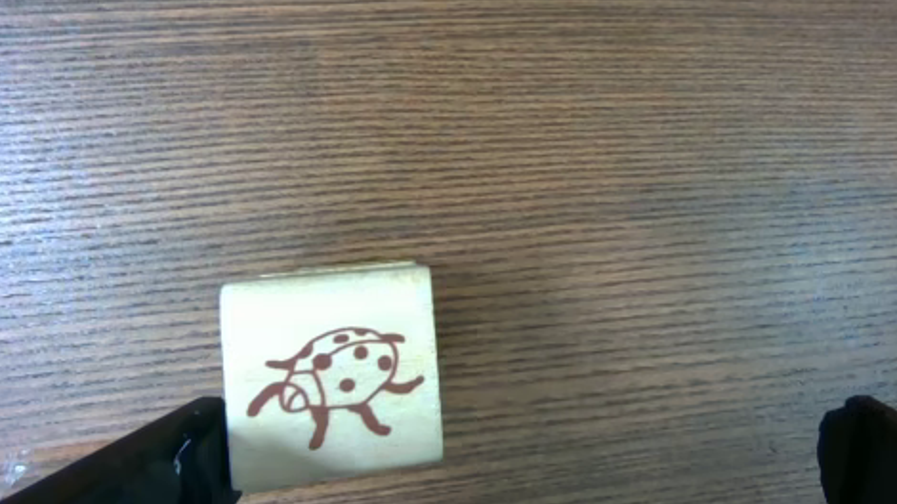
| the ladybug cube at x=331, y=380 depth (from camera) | 9.1 centimeters. |
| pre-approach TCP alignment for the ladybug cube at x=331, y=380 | Left by 3.0 centimeters, then up by 1.0 centimeters. |
